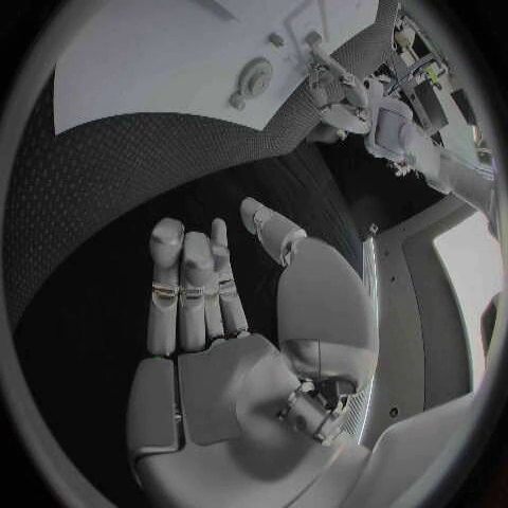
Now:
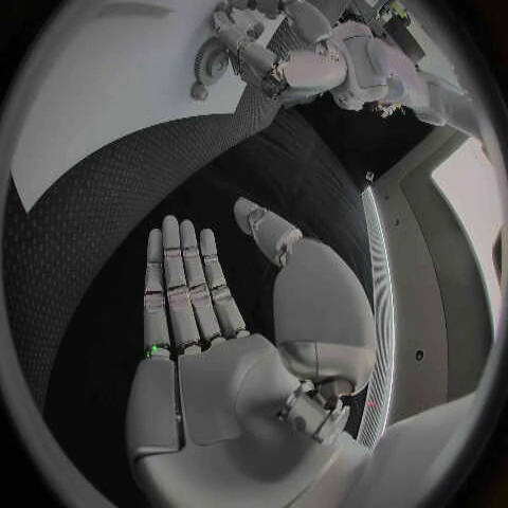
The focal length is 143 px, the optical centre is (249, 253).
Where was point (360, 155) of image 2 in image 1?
[368, 206]
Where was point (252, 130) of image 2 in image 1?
[273, 152]
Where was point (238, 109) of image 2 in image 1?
[266, 129]
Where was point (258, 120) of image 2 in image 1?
[280, 145]
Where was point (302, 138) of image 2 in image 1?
[316, 174]
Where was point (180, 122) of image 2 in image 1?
[213, 121]
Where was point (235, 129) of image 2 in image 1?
[258, 146]
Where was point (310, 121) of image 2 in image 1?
[327, 160]
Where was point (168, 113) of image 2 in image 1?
[206, 109]
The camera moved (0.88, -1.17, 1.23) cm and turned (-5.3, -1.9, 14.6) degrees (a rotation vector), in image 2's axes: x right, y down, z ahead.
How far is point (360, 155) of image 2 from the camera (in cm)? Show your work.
Same point in image 1: (368, 206)
Lens distortion: too large to triangulate
Depth by eye ≈ 172.3 cm
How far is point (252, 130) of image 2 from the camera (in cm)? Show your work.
Same point in image 1: (273, 152)
Lens distortion: too large to triangulate
Depth by eye ≈ 48.7 cm
